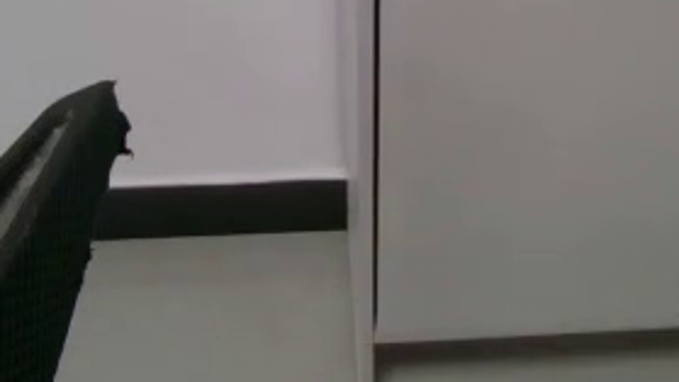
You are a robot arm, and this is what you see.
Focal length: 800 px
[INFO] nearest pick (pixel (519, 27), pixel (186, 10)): pixel (519, 27)
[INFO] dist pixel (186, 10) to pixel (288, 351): 0.313 meters
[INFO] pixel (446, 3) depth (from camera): 0.409 meters
